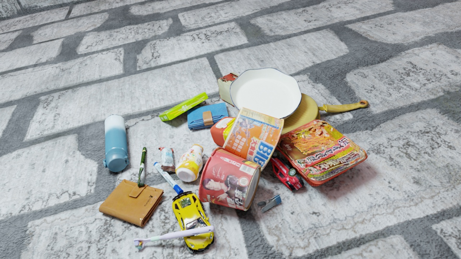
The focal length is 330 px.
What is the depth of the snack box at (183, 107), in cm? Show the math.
Edges: (160, 119), (207, 94)
Real size ≈ 17.4 cm
Size in pixels = √((207 - 160)² + (119 - 94)²) = 53 px
Distance from the camera = focal length × real size / size in pixels = 330 × 17.4 / 53 = 108.3 cm
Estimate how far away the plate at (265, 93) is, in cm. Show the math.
Edges: (231, 84), (301, 100)
Real size ≈ 20.9 cm
Size in pixels = √((301 - 231)² + (100 - 84)²) = 72 px
Distance from the camera = focal length × real size / size in pixels = 330 × 20.9 / 72 = 95.8 cm
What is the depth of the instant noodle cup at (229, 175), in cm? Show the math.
Edges: (220, 147), (203, 202)
Real size ≈ 13.4 cm
Size in pixels = √((220 - 203)² + (202 - 147)²) = 58 px
Distance from the camera = focal length × real size / size in pixels = 330 × 13.4 / 58 = 76.2 cm
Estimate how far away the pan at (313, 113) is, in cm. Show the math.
Edges: (282, 131), (368, 102)
Real size ≈ 27.3 cm
Size in pixels = √((368 - 282)² + (131 - 102)²) = 91 px
Distance from the camera = focal length × real size / size in pixels = 330 × 27.3 / 91 = 99.0 cm
